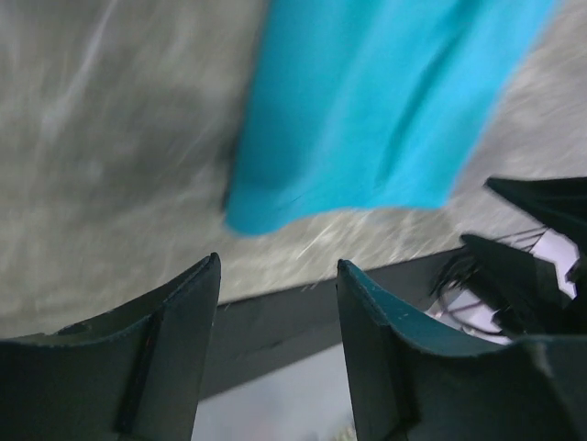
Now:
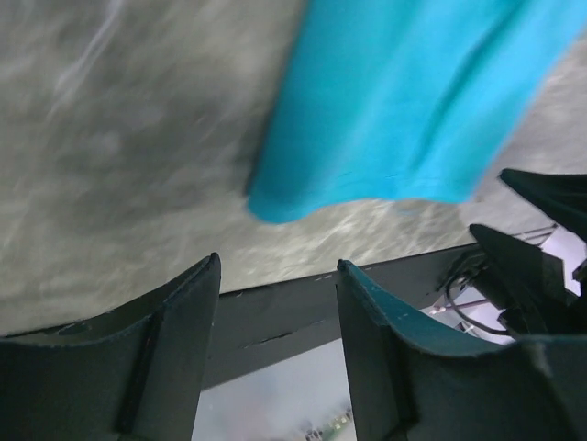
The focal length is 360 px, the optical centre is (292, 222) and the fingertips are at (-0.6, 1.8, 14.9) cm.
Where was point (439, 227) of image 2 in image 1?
[423, 233]
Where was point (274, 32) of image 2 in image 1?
[238, 62]
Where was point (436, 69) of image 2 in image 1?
[394, 82]
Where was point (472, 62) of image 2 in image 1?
[431, 75]
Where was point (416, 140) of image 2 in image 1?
[383, 151]
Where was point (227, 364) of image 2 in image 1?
[220, 374]
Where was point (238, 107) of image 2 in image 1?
[208, 132]
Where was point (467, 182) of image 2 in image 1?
[442, 188]
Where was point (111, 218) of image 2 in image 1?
[98, 238]
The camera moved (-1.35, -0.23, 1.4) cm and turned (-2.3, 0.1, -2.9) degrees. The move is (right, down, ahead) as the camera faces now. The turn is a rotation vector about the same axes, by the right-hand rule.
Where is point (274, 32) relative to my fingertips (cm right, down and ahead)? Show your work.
Same point in image 1: (238, 62)
Lens distortion: small
With the camera's turn undone = (238, 62) rotated by (2.3, -0.1, 2.9) degrees = (245, 42)
Shift in x = 245 − 274 = -29 px
Pixels from centre = 245 − 292 = -47 px
Depth = (focal length × move right − pixels from centre × move ahead) ÷ shift = (360 × (-1.35) − (-47) × 1.4) ÷ (-29) = (-486 − (-65.8)) ÷ (-29) = -420.2 ÷ (-29) = 14.5 cm
Right of the camera = (x − centre x) × depth ÷ focal length = (274 − 292) × 14.5 ÷ 360 = -0.7 cm
Down from the camera = (y − centre y) × depth ÷ focal length = (32 − 222) × 14.5 ÷ 360 = -7.7 cm
Offset = (right, down, depth) − fingertips = (-0.7, -7.7, 14.5) − (-0.6, 1.8, 14.9) = (-0.1, -9.5, -0.4) cm
If I closed now, would that point be between the fingertips? no
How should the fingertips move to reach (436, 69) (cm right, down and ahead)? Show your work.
Same point in image 1: (394, 82)
Lens distortion: small
With the camera's turn undone = (394, 82) rotated by (2.3, -0.1, 2.9) degrees = (402, 71)
Shift in x = 402 − 436 = -34 px
Pixels from centre = 402 − 292 = 110 px
Depth = (focal length × move right − pixels from centre × move ahead) ÷ shift = (360 × (-1.35) − 110 × 1.4) ÷ (-34) = (-486 − 154) ÷ (-34) = -640 ÷ (-34) = 18.8 cm
Right of the camera = (x − centre x) × depth ÷ focal length = (436 − 292) × 18.8 ÷ 360 = 7.5 cm
Down from the camera = (y − centre y) × depth ÷ focal length = (69 − 222) × 18.8 ÷ 360 = -8.0 cm
Offset = (right, down, depth) − fingertips = (7.5, -8.0, 18.8) − (-0.6, 1.8, 14.9) = (8.1, -9.8, 3.9) cm
If I closed now, would that point be between the fingertips? no
